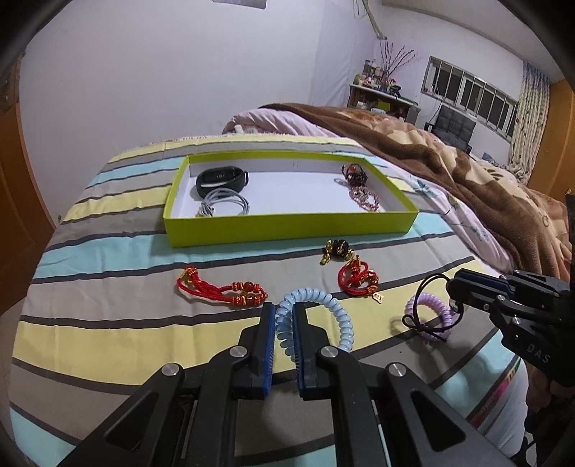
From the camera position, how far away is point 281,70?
1224mm

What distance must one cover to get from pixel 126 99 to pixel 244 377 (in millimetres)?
1289

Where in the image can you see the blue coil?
(316, 319)

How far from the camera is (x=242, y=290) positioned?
0.170 m

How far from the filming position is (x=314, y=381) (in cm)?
6.3

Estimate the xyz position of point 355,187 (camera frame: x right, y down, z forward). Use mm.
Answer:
(100, -90, 295)

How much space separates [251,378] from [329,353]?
0.029 meters

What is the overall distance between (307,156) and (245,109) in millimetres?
1307

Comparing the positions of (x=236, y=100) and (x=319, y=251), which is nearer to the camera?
(x=319, y=251)

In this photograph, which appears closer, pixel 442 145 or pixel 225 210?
pixel 225 210

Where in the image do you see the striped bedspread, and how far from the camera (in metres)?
[107, 323], 0.127 metres

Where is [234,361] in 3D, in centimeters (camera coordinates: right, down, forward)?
(-1.7, 3.8, 6.7)

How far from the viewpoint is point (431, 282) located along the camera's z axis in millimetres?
199

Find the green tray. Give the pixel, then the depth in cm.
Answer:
[287, 226], 20.0 cm

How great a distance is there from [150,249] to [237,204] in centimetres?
10.8

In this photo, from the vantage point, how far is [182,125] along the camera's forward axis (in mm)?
1035

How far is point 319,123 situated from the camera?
63.1 cm

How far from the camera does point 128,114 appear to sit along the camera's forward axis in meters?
0.756

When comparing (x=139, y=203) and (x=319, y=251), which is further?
(x=139, y=203)

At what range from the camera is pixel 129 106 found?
73.3 centimetres
